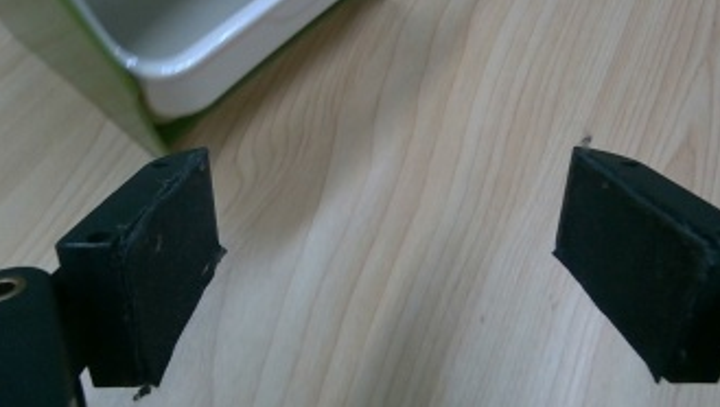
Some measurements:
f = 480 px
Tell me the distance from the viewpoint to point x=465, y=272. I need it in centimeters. 17.3 centimeters
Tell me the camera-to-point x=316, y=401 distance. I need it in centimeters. 15.4 centimeters
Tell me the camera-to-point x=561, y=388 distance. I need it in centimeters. 15.5 centimeters
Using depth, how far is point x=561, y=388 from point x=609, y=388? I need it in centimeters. 1.6 centimeters
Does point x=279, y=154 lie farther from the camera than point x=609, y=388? Yes
